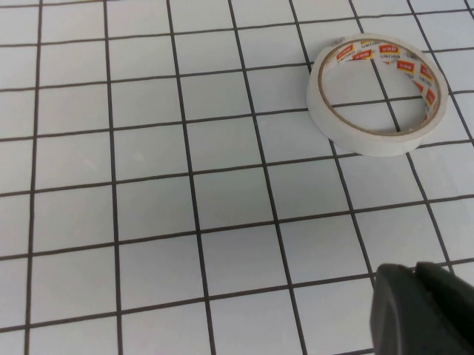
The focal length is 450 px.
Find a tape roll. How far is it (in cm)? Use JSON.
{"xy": [387, 49], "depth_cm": 35.8}
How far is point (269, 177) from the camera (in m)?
0.311
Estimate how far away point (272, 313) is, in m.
0.267
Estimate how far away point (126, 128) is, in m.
0.325
